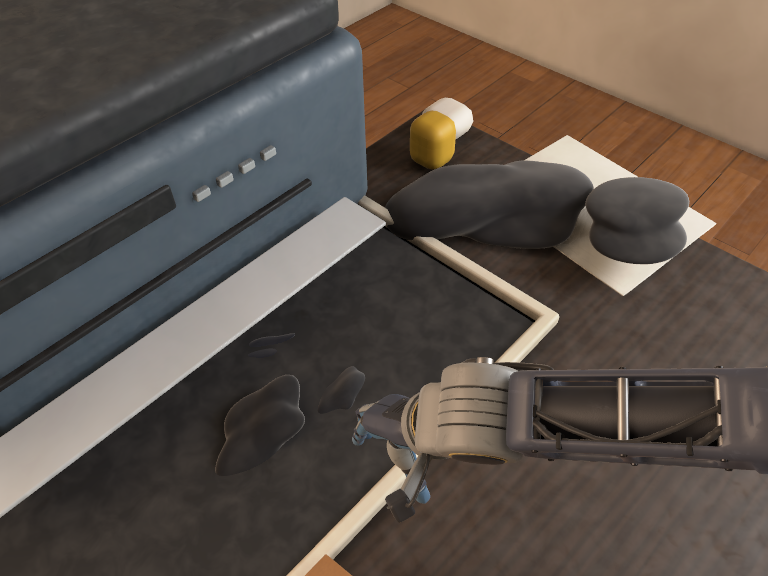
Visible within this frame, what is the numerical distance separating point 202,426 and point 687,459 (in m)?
0.886

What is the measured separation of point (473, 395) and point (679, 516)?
0.744 meters

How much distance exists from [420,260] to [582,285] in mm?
345

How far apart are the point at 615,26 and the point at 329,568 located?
279.4cm

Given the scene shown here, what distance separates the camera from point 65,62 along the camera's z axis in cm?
103.4

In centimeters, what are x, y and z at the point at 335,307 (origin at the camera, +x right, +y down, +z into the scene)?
(-9.8, 3.9, 135.2)

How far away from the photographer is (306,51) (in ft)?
4.024

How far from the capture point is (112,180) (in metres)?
1.020

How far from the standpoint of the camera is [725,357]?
1.285 metres

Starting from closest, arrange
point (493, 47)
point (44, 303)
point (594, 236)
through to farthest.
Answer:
point (44, 303) → point (594, 236) → point (493, 47)

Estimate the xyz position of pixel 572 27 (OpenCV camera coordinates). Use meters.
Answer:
(0.880, -1.216, 3.122)

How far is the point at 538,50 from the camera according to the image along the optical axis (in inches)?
130.81

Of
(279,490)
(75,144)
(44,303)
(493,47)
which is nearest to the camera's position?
(75,144)

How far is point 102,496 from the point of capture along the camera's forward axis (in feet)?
3.588

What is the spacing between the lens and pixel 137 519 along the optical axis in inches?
42.03

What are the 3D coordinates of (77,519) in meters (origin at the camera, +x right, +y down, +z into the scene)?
(-0.490, 0.370, 1.069)

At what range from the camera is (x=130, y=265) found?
3.676 feet

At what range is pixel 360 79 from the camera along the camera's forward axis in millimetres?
1325

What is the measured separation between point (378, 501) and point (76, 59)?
2.756 ft

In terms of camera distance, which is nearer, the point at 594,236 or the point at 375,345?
the point at 375,345

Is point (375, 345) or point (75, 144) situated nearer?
point (75, 144)

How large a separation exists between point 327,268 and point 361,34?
2.660 meters

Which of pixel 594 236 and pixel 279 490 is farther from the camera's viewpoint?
pixel 594 236
